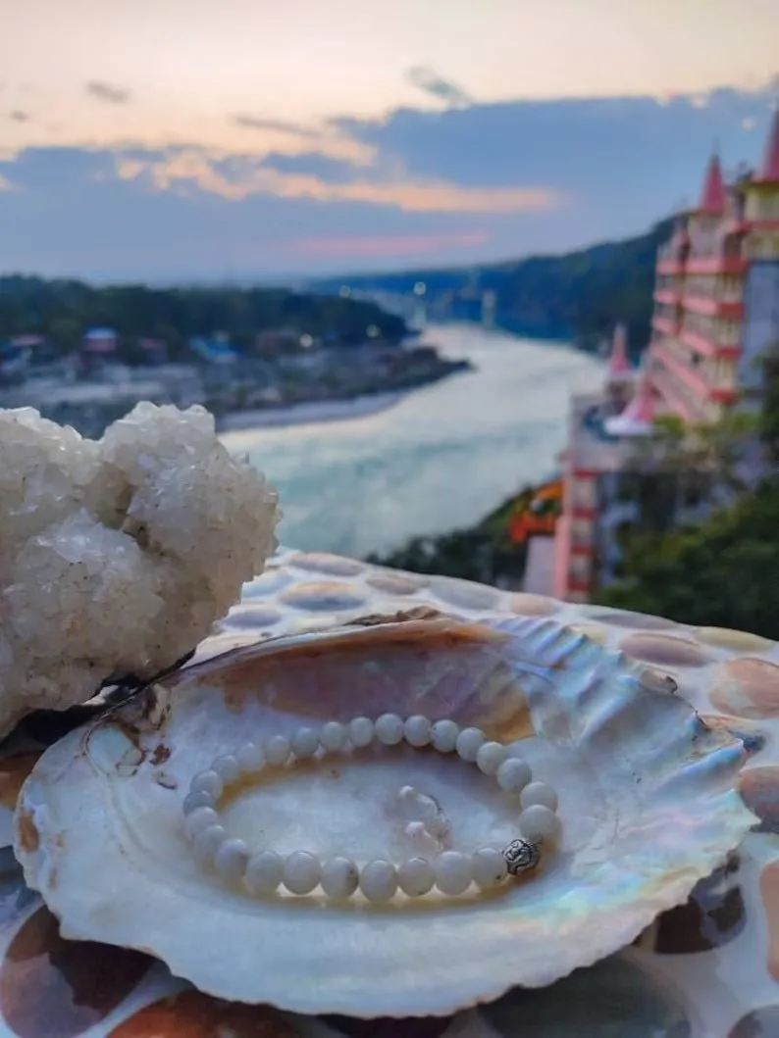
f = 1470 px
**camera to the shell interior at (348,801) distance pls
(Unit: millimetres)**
about 289 millimetres

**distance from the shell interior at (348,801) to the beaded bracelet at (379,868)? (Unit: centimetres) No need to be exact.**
about 2 centimetres

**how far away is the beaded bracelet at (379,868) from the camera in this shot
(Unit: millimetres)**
about 270 millimetres

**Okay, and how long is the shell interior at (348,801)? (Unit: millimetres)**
about 137 millimetres

